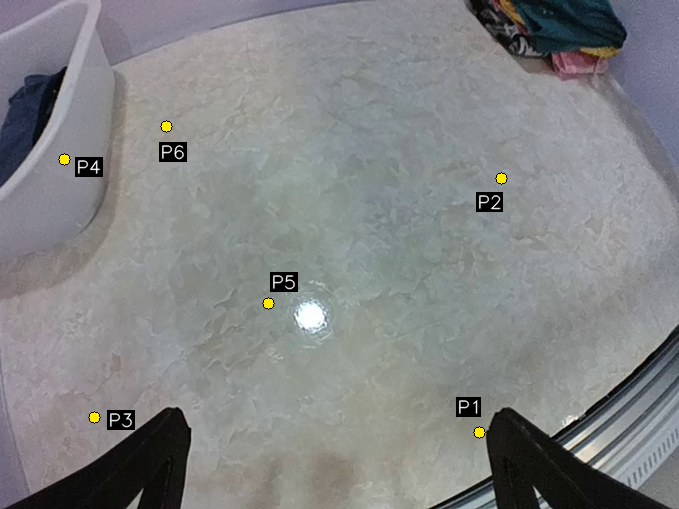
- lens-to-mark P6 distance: 0.414 metres.
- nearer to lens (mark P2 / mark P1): Mark P1.
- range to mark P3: 0.285 metres.
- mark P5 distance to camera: 0.340 metres.
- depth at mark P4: 0.265 metres.
